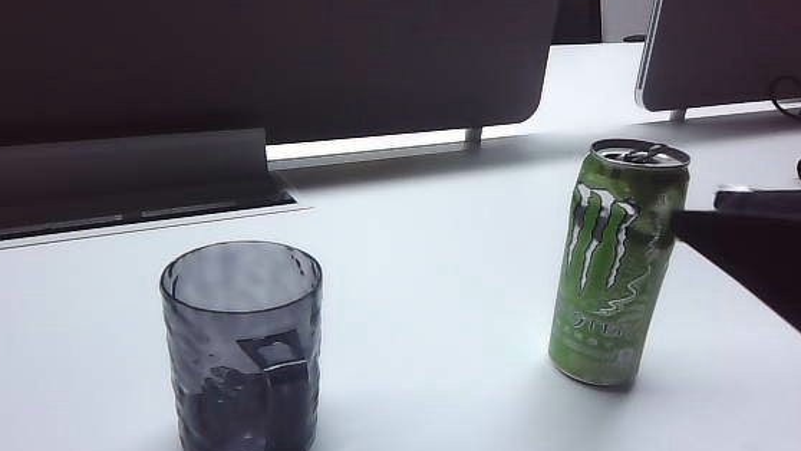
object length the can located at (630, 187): 14.7 cm
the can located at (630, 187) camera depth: 34.1 cm
